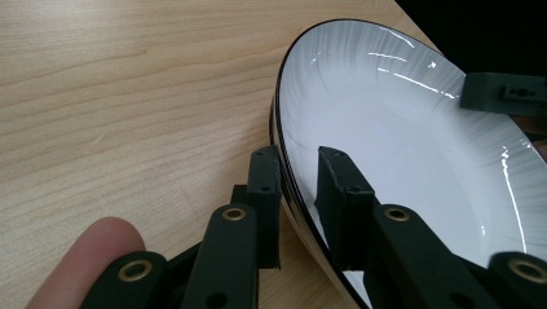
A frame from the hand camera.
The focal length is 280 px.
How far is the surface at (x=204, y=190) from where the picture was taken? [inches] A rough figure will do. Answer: about 6 inches
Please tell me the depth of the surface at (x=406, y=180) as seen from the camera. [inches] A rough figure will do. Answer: about 7 inches
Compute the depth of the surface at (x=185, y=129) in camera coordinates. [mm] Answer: about 154 millimeters
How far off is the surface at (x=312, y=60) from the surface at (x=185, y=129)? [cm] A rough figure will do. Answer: about 8 centimeters
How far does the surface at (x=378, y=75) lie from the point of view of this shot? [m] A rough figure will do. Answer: about 0.20 meters
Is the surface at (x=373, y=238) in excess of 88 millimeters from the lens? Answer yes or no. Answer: no
